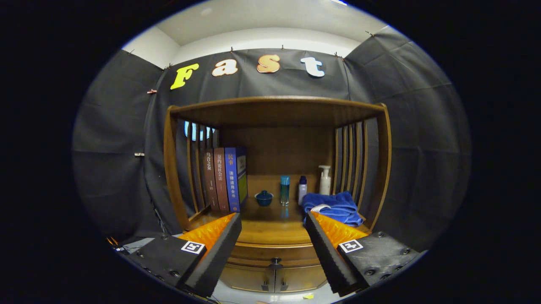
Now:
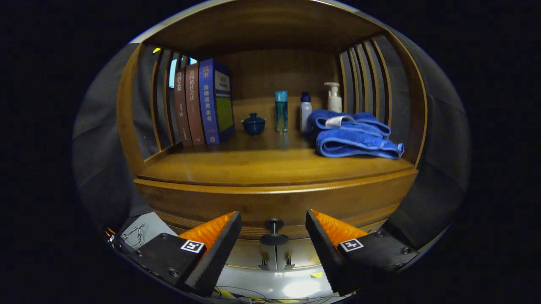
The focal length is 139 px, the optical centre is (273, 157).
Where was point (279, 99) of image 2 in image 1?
[283, 182]
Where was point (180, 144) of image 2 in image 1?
[209, 207]
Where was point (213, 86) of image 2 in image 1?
[236, 172]
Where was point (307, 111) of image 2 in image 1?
[303, 191]
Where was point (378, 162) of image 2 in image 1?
hidden
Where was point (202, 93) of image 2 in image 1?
[228, 177]
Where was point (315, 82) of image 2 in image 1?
[312, 158]
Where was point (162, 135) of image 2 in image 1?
[198, 200]
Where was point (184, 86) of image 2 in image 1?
[213, 167]
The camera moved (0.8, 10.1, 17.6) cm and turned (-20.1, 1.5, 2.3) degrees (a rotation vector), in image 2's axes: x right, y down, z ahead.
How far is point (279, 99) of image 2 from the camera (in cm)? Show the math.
In image 1: (283, 182)
Lens distortion: too large to triangulate
Depth by eye ~ 35.3 cm
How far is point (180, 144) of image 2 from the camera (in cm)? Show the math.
In image 1: (209, 207)
Lens distortion: too large to triangulate
Depth by eye ~ 31.7 cm
